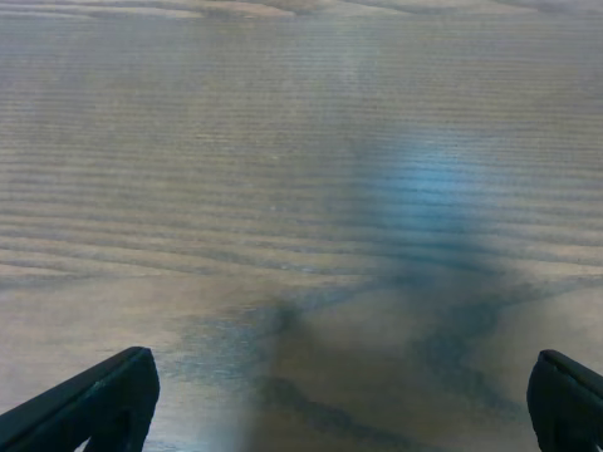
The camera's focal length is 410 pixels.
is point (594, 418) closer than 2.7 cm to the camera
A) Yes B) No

B

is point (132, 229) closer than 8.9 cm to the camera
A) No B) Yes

A

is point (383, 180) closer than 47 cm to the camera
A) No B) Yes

B

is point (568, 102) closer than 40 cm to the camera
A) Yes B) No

A

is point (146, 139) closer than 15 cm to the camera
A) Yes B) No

B

